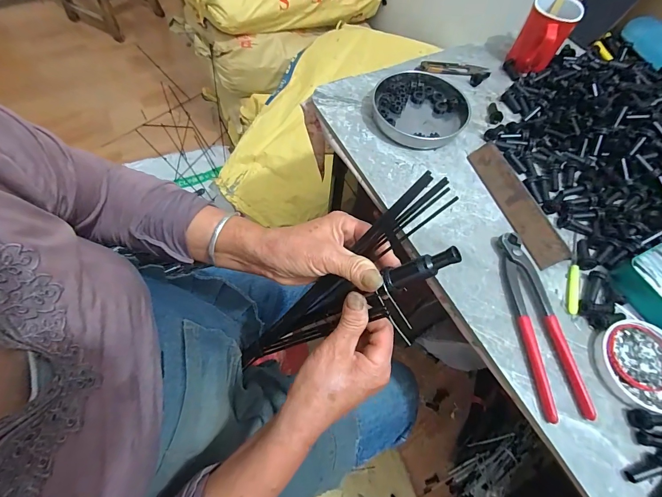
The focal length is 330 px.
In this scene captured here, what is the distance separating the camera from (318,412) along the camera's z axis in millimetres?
255

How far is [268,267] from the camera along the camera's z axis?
0.30 meters

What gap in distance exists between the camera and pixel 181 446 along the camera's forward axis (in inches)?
12.70

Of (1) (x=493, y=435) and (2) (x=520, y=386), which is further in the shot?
(1) (x=493, y=435)

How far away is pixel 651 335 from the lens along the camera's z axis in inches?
13.97

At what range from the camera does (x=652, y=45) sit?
57.9 centimetres

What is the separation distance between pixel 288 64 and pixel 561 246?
1.03 meters

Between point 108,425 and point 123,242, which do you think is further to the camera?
point 123,242

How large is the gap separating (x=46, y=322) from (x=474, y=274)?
395 mm

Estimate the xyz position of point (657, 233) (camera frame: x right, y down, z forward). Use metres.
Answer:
(0.408, -0.019, 0.409)

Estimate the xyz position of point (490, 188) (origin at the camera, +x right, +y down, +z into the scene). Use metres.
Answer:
(0.214, -0.080, 0.437)

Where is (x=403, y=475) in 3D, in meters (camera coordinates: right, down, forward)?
(0.211, 0.663, 0.958)

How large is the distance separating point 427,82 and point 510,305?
0.37 metres

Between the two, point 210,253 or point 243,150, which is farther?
point 243,150

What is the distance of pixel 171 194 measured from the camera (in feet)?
1.12

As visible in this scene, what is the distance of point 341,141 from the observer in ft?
1.54

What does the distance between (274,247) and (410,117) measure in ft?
1.20

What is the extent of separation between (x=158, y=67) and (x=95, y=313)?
211.5cm

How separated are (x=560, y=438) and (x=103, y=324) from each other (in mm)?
418

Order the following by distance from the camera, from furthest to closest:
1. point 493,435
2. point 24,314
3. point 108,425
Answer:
point 493,435 → point 108,425 → point 24,314

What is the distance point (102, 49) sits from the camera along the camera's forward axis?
6.374 feet

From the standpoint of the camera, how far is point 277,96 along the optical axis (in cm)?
107.3

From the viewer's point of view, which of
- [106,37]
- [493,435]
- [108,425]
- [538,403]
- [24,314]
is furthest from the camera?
[106,37]
